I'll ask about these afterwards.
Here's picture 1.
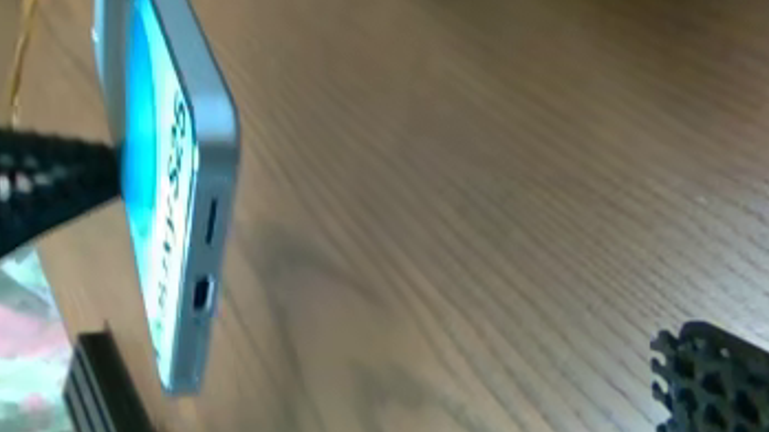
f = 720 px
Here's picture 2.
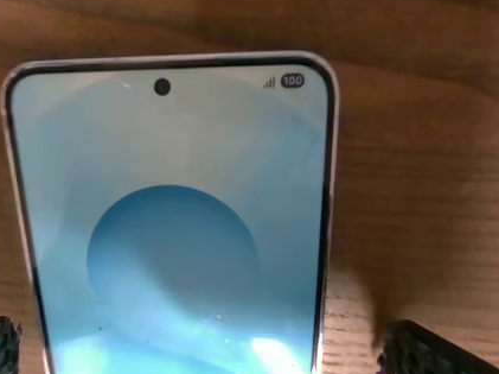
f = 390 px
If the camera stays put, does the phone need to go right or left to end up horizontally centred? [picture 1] right
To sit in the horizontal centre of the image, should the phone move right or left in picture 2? right
